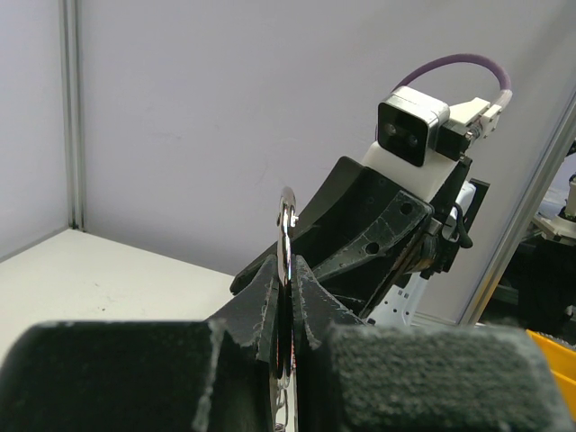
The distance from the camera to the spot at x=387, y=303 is 543 millimeters.
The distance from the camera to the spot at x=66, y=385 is 31 millimeters.
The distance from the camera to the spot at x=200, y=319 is 684 millimeters.
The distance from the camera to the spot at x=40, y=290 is 665 millimeters.
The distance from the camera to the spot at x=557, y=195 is 1765 millimeters.
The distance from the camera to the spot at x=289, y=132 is 738 millimeters.
